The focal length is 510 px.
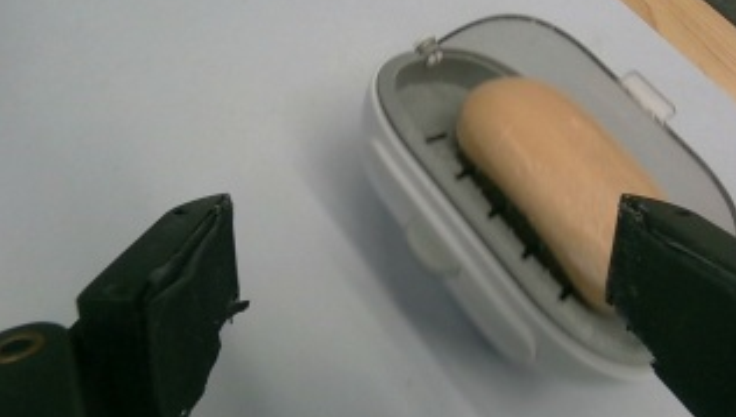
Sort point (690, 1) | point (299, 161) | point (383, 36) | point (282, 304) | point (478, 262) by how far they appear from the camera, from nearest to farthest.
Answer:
point (478, 262) → point (282, 304) → point (299, 161) → point (383, 36) → point (690, 1)

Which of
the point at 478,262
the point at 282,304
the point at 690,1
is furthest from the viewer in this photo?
the point at 690,1

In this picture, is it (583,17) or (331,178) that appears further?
(583,17)

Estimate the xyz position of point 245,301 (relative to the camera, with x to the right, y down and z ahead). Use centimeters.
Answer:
(-4.5, 3.4, 18.9)

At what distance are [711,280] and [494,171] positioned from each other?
9.4cm

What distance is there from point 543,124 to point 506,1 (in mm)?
113

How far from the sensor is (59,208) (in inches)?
8.02

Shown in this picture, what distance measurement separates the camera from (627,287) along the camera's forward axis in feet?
0.30

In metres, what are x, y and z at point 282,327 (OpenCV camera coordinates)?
(-0.031, 0.043, 0.188)

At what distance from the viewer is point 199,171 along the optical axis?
0.690ft

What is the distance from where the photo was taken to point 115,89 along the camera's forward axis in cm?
22.4

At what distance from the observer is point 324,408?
0.583 feet

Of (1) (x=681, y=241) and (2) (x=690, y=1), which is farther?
(2) (x=690, y=1)

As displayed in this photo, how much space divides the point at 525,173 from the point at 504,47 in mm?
58

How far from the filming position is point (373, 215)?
20.4 cm

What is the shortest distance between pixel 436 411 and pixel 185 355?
0.406 feet

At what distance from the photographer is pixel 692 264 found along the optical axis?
0.245 feet

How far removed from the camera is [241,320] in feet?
0.62

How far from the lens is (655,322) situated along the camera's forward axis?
0.08m

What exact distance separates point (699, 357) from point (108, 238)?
19.6 centimetres

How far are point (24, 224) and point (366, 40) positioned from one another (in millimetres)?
163

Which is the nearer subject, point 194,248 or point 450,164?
point 194,248

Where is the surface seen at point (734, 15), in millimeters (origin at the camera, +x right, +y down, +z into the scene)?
(805, -425, 1074)
